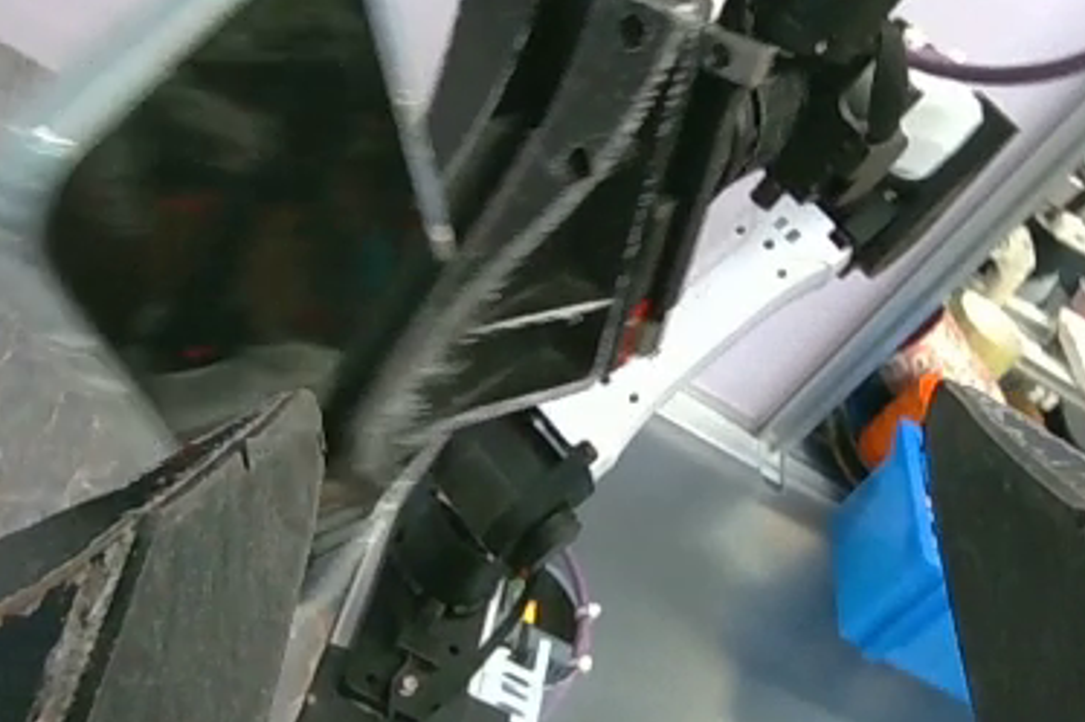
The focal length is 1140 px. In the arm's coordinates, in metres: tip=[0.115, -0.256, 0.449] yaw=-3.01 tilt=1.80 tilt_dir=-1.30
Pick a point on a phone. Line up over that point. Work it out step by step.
Phone: pixel (207, 210)
Spot straight below the gripper: below the image
Gap right in the image: about -0.057 m
Gap up in the image: about 0.033 m
Image right, in the arm's axes = (cos(yaw), sin(yaw)) = (cos(-3.01), sin(-3.01)) = (-0.991, -0.131)
Image up, in the arm's axes = (-sin(yaw), cos(yaw)) = (0.131, -0.991)
Move = gap right * image right + gap up * image up = -0.057 * (-0.991, -0.131) + 0.033 * (0.131, -0.991) = (0.061, -0.025) m
New position = tip + move = (0.115, -0.256) + (0.061, -0.025) = (0.176, -0.281) m
Distance to move = sqrt(0.061^2 + (-0.025)^2) = 0.066 m
Lined up before moving (within 0.02 m)? 0.066 >= 0.02, so no
